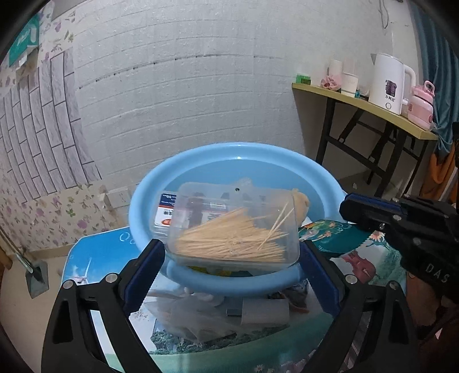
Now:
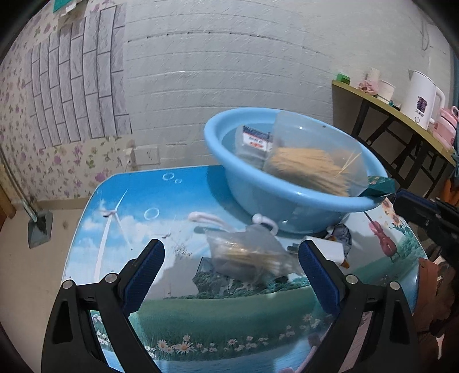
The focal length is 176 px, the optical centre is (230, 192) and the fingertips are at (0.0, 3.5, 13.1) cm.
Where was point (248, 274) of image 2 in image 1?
[190, 336]
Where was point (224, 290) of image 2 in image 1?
[177, 347]
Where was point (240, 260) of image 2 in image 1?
[180, 325]
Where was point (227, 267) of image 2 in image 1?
[173, 330]
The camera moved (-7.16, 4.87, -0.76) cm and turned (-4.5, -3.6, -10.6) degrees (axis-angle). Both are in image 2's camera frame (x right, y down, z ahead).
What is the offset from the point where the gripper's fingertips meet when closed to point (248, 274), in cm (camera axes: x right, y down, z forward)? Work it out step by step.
Same point in image 1: (190, 336)
Lens distortion: too large to triangulate
Depth by eye ≈ 15.7 cm
Right of the camera ≈ 1.7 cm
Down from the camera ≈ 8.0 cm
Offset = (right, down, depth) - fingertips = (1.7, 8.0, 15.7) - (0.0, 3.5, 13.1) = (1.7, 4.5, 2.6) cm
Is that point where the fingertips would close? no
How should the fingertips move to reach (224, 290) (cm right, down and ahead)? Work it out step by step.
Same point in image 1: (177, 347)
Lens distortion: too large to triangulate
Depth by eye ≈ 15.0 cm
Right of the camera ≈ -0.6 cm
Down from the camera ≈ 9.4 cm
Offset = (right, down, depth) - fingertips = (-0.6, 9.4, 15.0) - (0.0, 3.5, 13.1) = (-0.6, 5.9, 1.9) cm
Is that point where the fingertips would close? no
